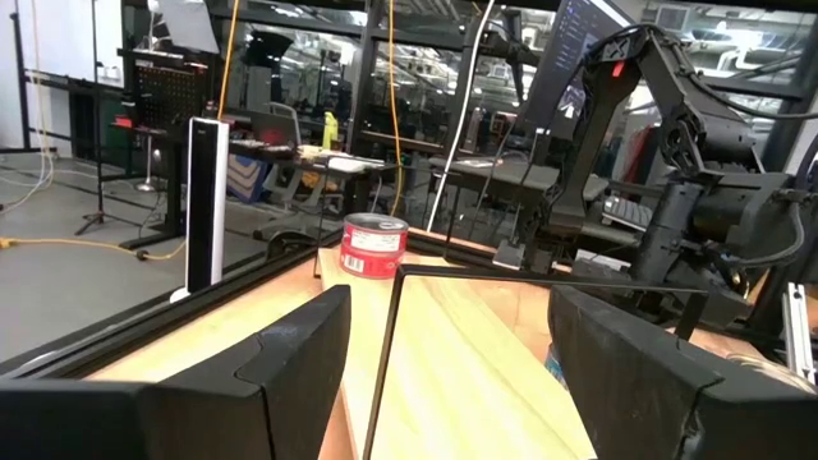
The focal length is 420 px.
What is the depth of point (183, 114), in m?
2.176
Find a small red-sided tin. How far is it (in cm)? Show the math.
Location: (373, 243)
Endpoints: (368, 277), (378, 214)
Size in pixels = sqrt((378 - 368)^2 + (277 - 214)^2) = 64 px
Physical size: about 8.6 cm
Distance from the camera = focal length * physical size / size in pixels = 420 * 8.6 / 64 = 56.4 cm
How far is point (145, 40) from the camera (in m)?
3.734
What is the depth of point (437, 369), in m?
0.359
